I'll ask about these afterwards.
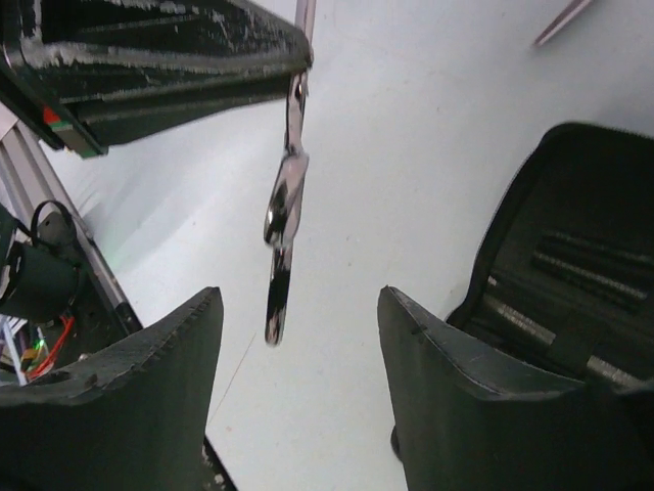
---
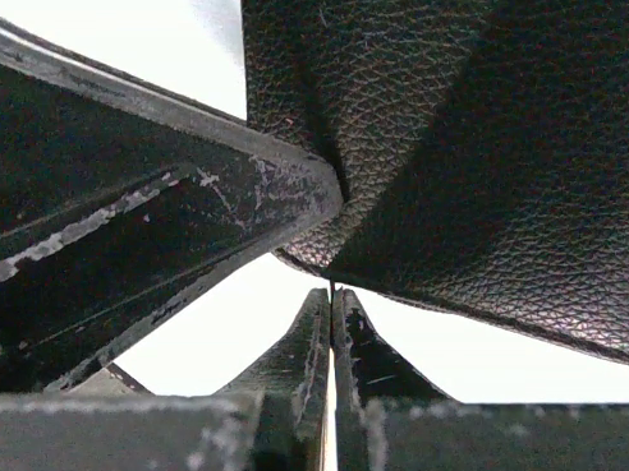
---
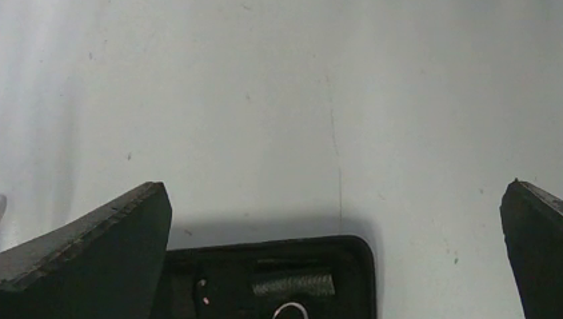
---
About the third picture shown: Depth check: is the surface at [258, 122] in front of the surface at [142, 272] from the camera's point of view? nope
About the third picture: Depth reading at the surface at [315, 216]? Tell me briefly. Close to 37.5 centimetres.
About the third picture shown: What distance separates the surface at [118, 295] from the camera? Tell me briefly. Around 11.9 centimetres.
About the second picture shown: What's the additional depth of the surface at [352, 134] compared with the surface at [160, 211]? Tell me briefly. Something like 2.2 centimetres.
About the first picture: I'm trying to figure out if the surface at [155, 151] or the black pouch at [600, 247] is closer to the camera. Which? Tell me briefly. The black pouch at [600, 247] is closer to the camera.
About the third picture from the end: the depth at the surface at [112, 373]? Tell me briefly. Around 7.4 centimetres.
